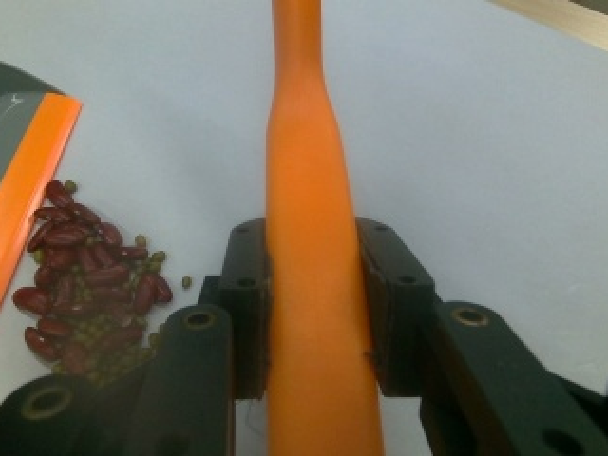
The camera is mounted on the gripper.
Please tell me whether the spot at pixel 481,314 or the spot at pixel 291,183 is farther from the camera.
the spot at pixel 291,183

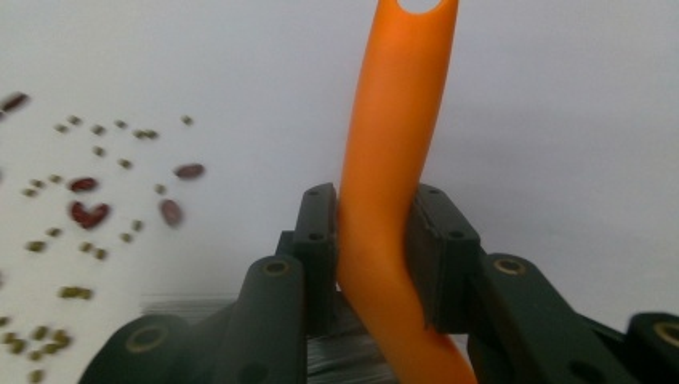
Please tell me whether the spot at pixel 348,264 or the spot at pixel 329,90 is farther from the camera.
the spot at pixel 329,90

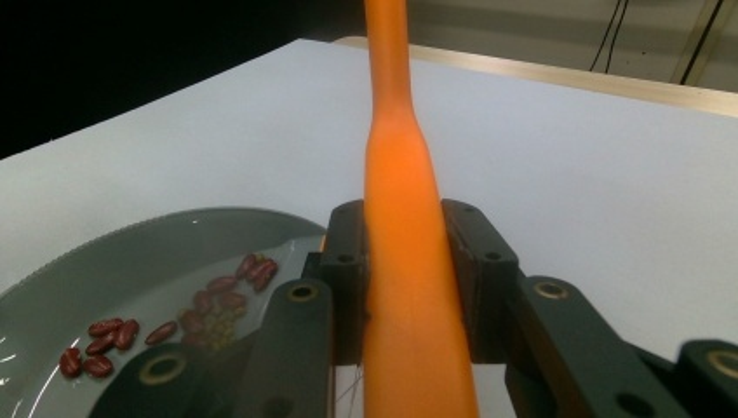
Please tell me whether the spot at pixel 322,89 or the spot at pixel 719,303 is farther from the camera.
the spot at pixel 322,89

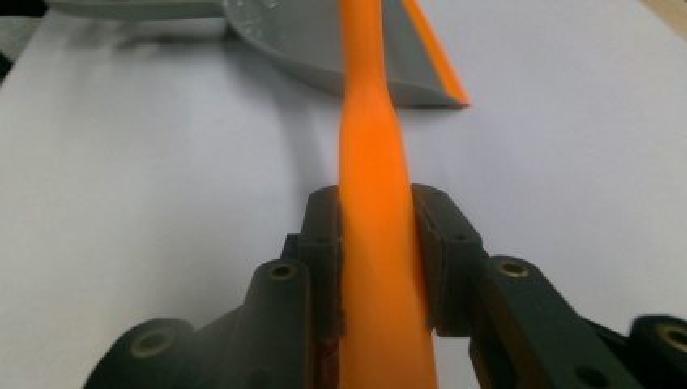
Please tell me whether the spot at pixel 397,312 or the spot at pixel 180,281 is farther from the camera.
the spot at pixel 180,281

